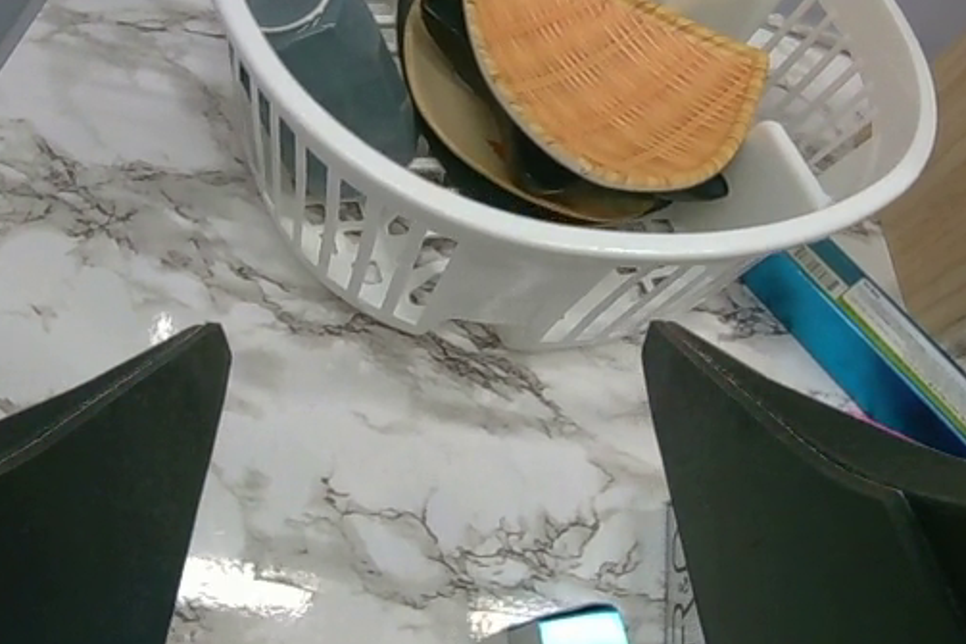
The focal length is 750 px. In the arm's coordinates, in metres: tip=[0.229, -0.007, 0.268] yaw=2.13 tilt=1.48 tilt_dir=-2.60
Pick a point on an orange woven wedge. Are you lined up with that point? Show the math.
Orange woven wedge: at (636, 95)
Spot straight below the gripper: (310, 581)
Error right in the picture ~ 0.172 m
Error up in the picture ~ 0.291 m
Picture right, in the arm's axes = (cos(yaw), sin(yaw)) = (cos(2.13), sin(2.13)) = (-0.531, 0.848)
Picture up, in the arm's axes = (-sin(yaw), cos(yaw)) = (-0.848, -0.531)
Move = error right * picture right + error up * picture up = 0.172 * (-0.531, 0.848) + 0.291 * (-0.848, -0.531) = (-0.338, -0.009) m
Target = tip + move = (0.229, -0.007) + (-0.338, -0.009) = (-0.109, -0.016) m
Distance to move = sqrt((-0.338)**2 + (-0.009)**2) = 0.338 m
Lined up (within 0.02 m)? 0.338 >= 0.02, so no
